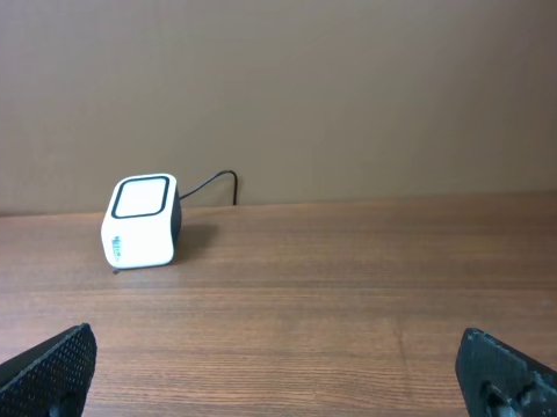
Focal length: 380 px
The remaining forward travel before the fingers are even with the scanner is 34.9 centimetres.
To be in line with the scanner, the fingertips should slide 16.8 centimetres to the left.
